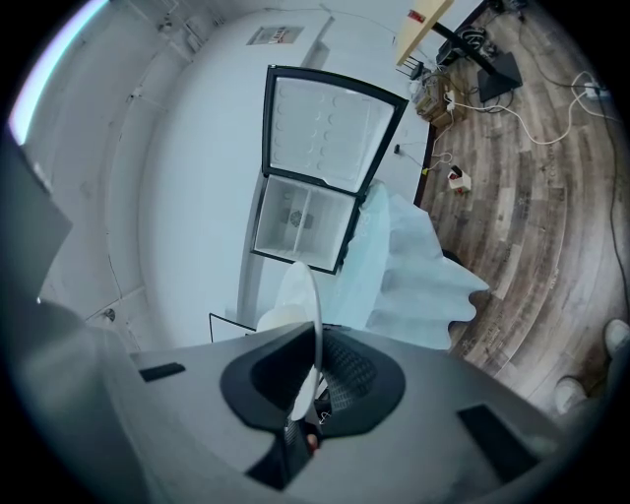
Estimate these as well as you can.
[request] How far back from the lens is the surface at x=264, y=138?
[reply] 457 mm
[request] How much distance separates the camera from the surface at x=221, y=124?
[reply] 944 mm
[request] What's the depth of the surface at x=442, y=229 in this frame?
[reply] 901 mm
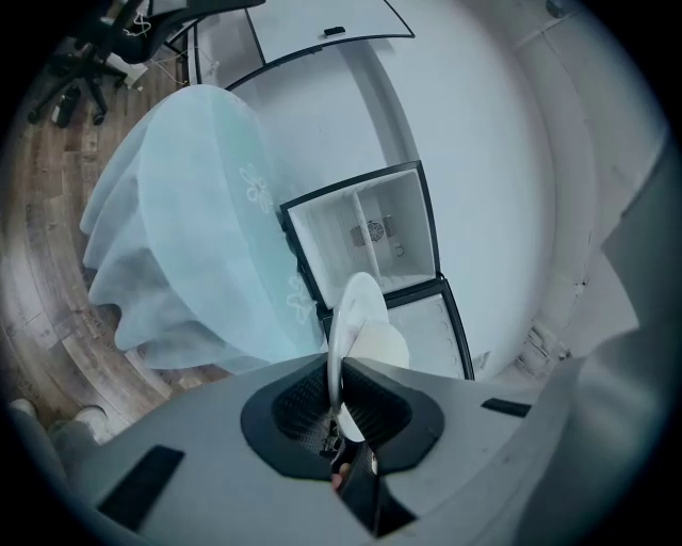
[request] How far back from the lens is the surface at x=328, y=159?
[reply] 885 mm
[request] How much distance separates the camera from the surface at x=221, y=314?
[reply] 197 mm
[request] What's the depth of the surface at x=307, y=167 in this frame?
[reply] 894 mm
